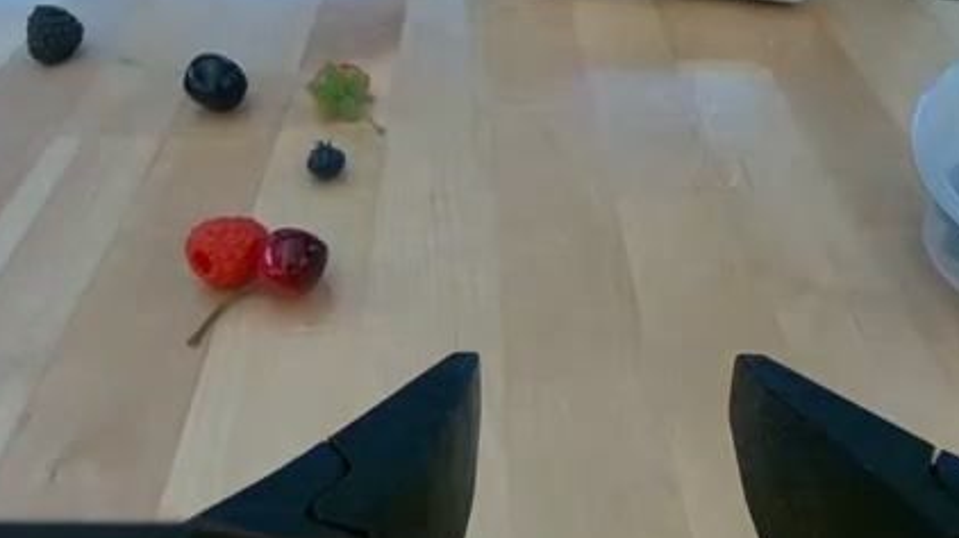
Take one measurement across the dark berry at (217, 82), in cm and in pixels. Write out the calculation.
Actual size: about 2.5 cm
Edges: (187, 67), (243, 96)
Size in pixels = sqrt((243 - 187)^2 + (96 - 67)^2) = 63 px
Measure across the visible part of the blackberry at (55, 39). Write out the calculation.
Actual size: about 2.8 cm
Edges: (55, 5), (55, 64)
Size in pixels = 64 - 5 = 59 px
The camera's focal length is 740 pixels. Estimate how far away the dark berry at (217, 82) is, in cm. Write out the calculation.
Depth = focal length * actual size / size in pixels = 740 * 2.5 / 63 = 29.4 cm
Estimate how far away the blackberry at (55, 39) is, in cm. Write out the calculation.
Depth = focal length * actual size / size in pixels = 740 * 2.8 / 59 = 35.1 cm
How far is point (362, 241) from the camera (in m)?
0.268
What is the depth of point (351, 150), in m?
0.306
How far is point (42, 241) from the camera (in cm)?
26.0
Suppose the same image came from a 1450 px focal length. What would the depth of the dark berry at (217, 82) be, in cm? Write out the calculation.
Depth = focal length * actual size / size in pixels = 1450 * 2.5 / 63 = 57.5 cm
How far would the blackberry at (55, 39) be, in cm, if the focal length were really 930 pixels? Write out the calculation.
Depth = focal length * actual size / size in pixels = 930 * 2.8 / 59 = 44.1 cm
